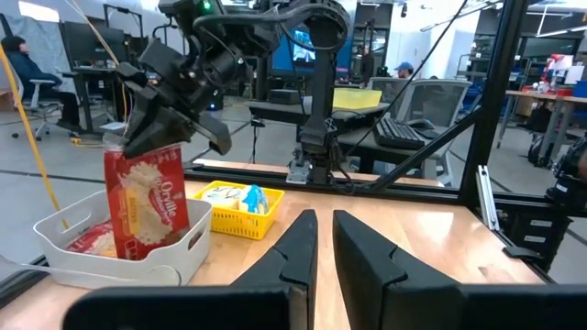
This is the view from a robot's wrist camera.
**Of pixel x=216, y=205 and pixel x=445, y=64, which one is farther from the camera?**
Pixel x=445, y=64

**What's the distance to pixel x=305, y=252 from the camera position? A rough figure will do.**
7cm

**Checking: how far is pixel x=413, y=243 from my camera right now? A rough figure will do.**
53cm

